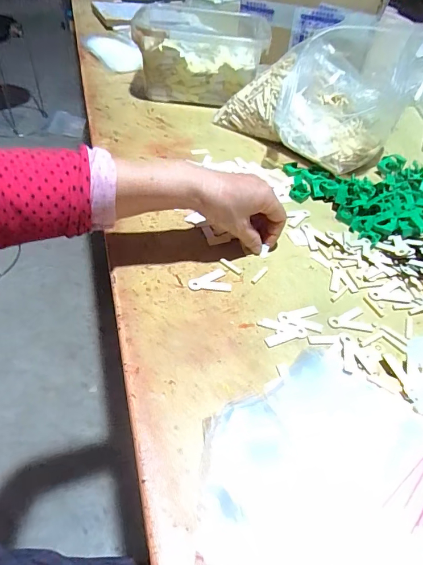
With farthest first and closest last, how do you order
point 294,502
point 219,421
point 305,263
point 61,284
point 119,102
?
point 61,284, point 119,102, point 305,263, point 219,421, point 294,502

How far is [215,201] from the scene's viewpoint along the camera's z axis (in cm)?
38.1

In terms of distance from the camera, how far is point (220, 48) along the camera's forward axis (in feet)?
2.296

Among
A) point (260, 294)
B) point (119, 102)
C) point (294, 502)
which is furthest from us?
point (119, 102)

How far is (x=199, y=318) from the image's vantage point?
38.8 centimetres

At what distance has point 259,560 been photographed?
25.2cm

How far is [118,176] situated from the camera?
34.8 centimetres

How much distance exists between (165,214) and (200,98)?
33.5 cm

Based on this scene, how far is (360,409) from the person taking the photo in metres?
0.328

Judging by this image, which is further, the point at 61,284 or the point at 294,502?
the point at 61,284

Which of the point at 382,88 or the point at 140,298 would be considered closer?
the point at 140,298

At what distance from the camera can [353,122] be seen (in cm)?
65.6

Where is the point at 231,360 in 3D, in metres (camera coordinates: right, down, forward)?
(0.019, 0.073, 0.358)

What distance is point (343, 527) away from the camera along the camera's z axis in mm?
264

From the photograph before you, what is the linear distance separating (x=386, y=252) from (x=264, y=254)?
0.155 m

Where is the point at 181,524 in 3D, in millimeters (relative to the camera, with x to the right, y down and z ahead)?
(-21, 166, 262)

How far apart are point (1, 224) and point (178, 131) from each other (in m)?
0.394

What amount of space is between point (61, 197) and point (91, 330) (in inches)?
35.73

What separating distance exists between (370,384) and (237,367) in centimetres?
12.3

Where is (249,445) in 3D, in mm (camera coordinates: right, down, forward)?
(30, 128, 299)

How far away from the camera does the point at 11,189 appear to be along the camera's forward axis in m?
0.312

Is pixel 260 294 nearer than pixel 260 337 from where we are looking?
No

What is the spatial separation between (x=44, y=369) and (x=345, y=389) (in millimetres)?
970
